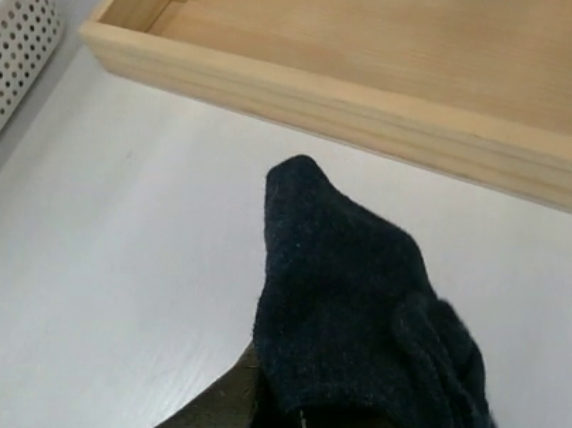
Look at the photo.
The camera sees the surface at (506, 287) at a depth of 32.0 cm.
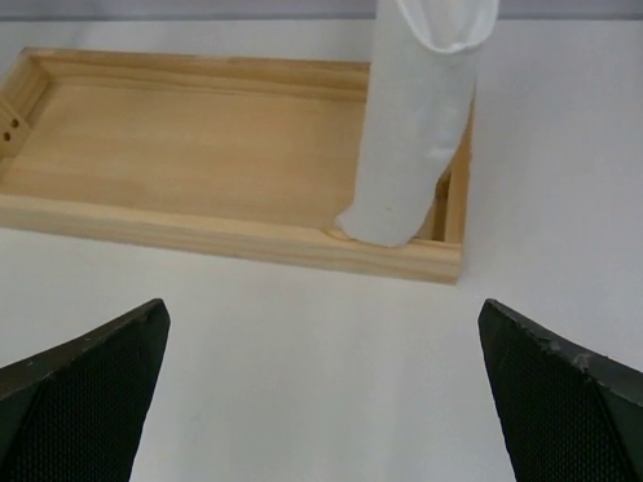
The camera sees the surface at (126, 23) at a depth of 74.6 cm.
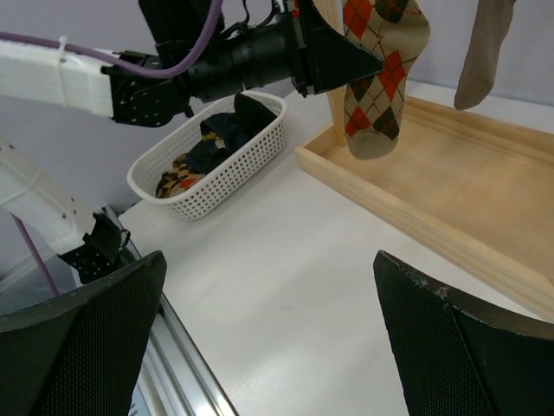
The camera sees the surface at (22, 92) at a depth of 33.9 cm.
